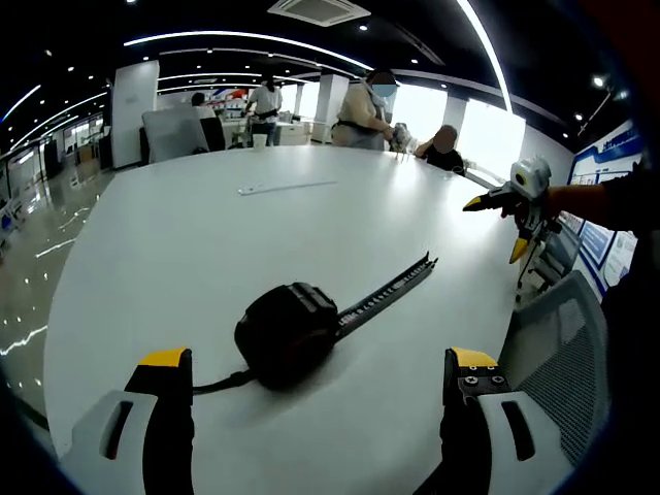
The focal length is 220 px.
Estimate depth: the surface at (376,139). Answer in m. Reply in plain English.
I'd estimate 1.480 m.

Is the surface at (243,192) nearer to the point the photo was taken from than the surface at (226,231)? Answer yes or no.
no

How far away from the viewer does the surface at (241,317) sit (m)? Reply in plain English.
0.228 m, roughly.

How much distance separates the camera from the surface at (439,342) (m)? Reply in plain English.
About 0.234 m.

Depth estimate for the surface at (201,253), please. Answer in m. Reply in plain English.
Somewhere near 0.301 m.

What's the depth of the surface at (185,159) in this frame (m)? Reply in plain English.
0.775 m or so.

